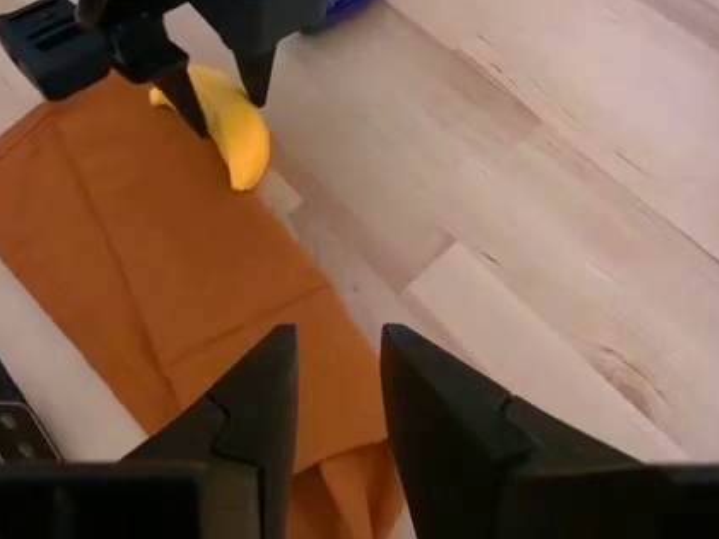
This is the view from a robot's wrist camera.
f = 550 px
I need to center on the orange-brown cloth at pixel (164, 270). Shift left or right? Left, no doubt.
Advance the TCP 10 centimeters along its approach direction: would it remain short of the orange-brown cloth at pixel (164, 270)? yep
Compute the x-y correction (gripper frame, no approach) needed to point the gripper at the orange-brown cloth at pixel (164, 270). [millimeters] Shift 88 millimeters left and 68 millimeters down.
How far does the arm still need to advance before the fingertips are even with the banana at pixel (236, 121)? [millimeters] The banana at pixel (236, 121): 239 millimeters.
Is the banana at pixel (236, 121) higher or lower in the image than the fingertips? In the image, the banana at pixel (236, 121) appears higher than the fingertips.
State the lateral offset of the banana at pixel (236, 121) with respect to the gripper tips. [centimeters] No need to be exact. Should be 5 centimeters left.
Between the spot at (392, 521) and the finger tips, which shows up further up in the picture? The finger tips are further up in the picture.
